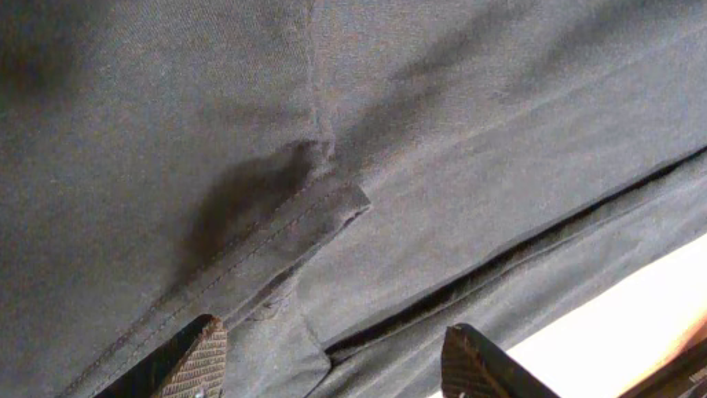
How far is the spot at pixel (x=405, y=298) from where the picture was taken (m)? 0.221 metres
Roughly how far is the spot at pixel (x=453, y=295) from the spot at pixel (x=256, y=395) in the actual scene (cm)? 10.7 centimetres
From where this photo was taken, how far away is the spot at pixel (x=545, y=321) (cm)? 30.2 centimetres
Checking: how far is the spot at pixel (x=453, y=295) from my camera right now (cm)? 23.3 centimetres
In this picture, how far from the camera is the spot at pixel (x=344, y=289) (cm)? 19.9 centimetres
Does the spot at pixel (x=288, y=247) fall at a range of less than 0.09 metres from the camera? no
